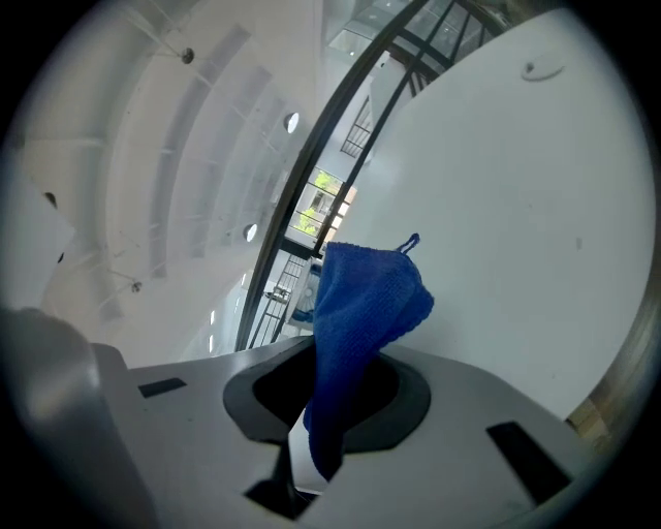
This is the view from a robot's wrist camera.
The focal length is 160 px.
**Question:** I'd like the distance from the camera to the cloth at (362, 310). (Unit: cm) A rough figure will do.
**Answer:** Looks like 8 cm.

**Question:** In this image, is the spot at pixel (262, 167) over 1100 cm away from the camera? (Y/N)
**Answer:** N

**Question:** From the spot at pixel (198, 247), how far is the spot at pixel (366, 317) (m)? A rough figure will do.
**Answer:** Just about 5.14 m.

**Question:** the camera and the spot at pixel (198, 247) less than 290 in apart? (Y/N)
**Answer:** Y

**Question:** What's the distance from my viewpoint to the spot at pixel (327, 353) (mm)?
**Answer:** 80 mm or so.

